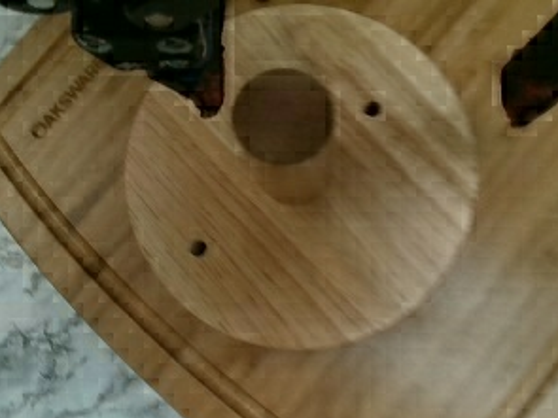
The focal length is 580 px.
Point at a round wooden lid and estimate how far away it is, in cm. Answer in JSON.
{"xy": [301, 273], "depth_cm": 22.9}
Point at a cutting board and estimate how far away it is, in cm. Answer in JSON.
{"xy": [473, 379], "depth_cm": 23.8}
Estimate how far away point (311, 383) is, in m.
0.246
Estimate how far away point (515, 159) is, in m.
0.251
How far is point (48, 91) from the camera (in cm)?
28.2
